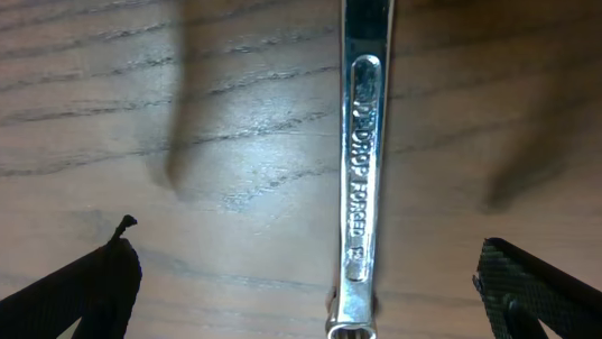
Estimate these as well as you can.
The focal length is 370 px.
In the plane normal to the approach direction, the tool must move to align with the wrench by 0.5 in to the right and 1.4 in up.
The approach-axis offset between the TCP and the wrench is 0.3 in.
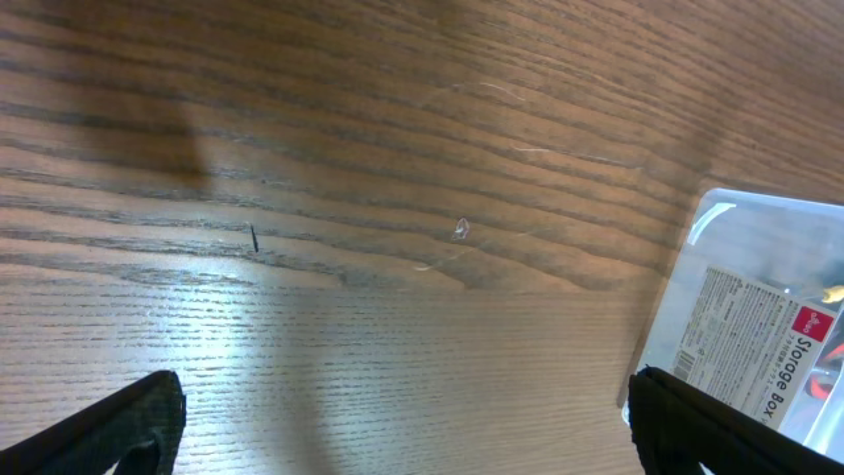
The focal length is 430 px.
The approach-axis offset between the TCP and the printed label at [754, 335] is 3.8 in.
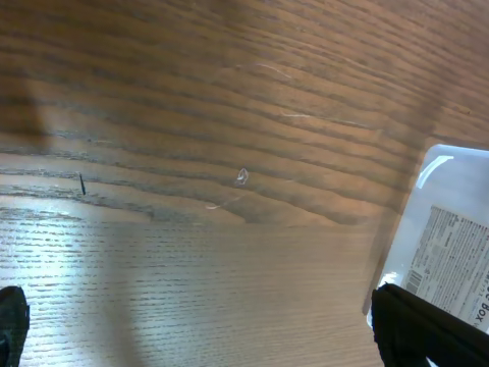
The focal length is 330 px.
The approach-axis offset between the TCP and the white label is 3.6 in.
